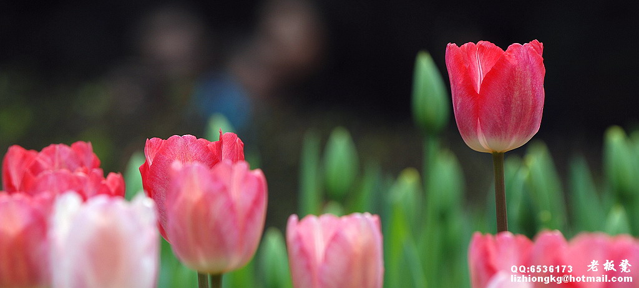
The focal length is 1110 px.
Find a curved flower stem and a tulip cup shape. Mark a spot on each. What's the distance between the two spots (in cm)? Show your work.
Curved flower stem: at (500, 192), depth ≈ 66.3 cm
Tulip cup shape: at (496, 94), depth ≈ 66.3 cm
Difference across the image ≈ 5.9 cm
Depth difference = 66.3 − 66.3 = 0.0 cm
Distance = √(difference across the image² + depth difference²) = √(5.9² + 0.0²) = 5.9 cm
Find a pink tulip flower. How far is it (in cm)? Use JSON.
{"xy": [214, 214], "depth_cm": 57.2}
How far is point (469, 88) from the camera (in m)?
0.67
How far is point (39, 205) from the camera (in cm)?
55.2
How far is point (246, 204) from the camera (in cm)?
58.3
